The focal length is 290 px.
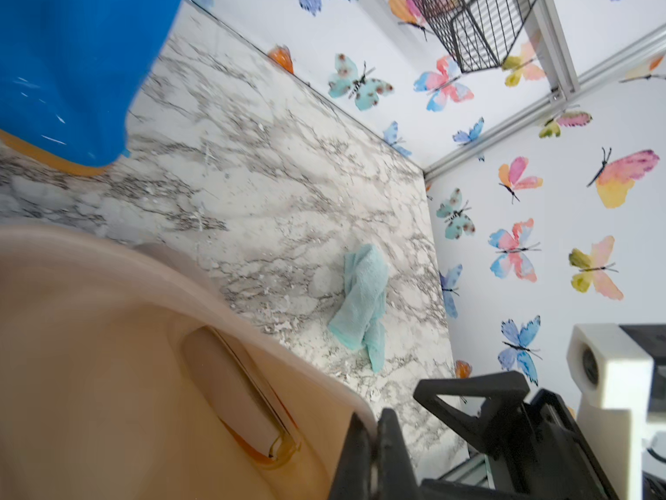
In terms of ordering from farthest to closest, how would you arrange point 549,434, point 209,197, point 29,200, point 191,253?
point 209,197 → point 191,253 → point 29,200 → point 549,434

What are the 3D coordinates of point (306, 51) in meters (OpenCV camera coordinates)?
(-0.047, -0.361, 0.585)

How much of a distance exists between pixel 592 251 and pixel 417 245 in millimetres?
377

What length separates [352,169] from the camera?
646 mm

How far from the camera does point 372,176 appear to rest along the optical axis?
69.3 cm

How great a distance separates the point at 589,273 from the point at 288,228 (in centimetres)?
62.5

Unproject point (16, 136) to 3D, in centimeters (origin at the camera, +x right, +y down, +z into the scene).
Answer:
(-26.4, -9.0, 28.2)

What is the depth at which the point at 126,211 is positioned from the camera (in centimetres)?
34.3

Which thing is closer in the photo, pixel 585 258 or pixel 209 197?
pixel 209 197

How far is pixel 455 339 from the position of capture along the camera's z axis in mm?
765

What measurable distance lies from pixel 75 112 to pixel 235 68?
0.29m

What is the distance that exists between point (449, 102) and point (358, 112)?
0.22 meters

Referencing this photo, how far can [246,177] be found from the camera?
0.46 meters

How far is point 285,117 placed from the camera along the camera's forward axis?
1.799 ft

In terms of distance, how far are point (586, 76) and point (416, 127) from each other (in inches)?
15.27

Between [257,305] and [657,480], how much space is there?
39.5cm

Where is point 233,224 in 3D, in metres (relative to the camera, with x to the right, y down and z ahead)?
(-0.133, -0.032, 0.420)

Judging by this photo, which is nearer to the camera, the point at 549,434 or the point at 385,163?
the point at 549,434

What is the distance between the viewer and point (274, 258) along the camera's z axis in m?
0.45

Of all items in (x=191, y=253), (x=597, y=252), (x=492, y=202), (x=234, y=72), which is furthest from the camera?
(x=492, y=202)

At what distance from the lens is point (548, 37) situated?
523mm

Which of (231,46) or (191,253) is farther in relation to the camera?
(231,46)

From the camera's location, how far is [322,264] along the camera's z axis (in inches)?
20.03
